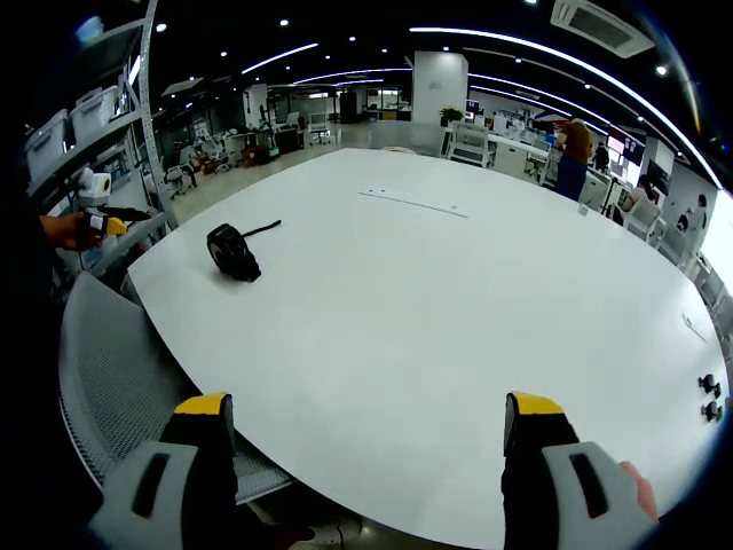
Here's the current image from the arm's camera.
<question>Depth of point <493, 267> from the viewer?
[A] 3.8 feet
[B] 0.7 feet
[C] 2.2 feet
[D] 1.3 feet</question>
<answer>[D] 1.3 feet</answer>
<question>Would you say point <504, 135> or point <565, 204> is farther from the camera?
[A] point <565, 204>
[B] point <504, 135></question>
<answer>[B] point <504, 135></answer>
<question>How far would I have to move to get from point <560, 187> to point <456, 289> in a straight line?
[A] 9.5 feet
[B] 17.9 feet</question>
<answer>[A] 9.5 feet</answer>
<question>For this image, determine the depth of point <560, 187>.
[A] 23.0 feet
[B] 10.0 feet
[C] 6.6 feet
[D] 15.2 feet</question>
<answer>[C] 6.6 feet</answer>
<question>For point <456, 289> and point <211, 197>, which is farther from the camera?
[A] point <456, 289>
[B] point <211, 197></question>
<answer>[B] point <211, 197></answer>
